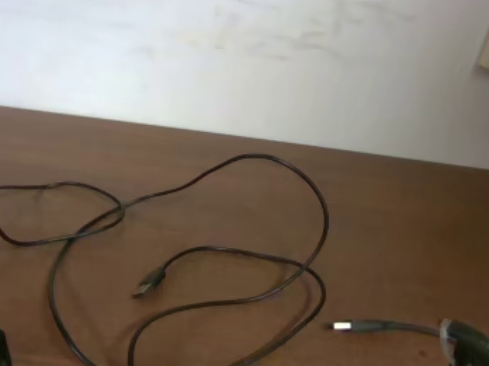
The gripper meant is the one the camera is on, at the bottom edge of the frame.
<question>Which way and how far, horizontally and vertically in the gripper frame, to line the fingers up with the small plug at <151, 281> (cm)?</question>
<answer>Move the gripper 6.4 centimetres to the left and 13.9 centimetres down.</answer>
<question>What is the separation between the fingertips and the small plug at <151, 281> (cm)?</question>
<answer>Close to 26.5 centimetres.</answer>
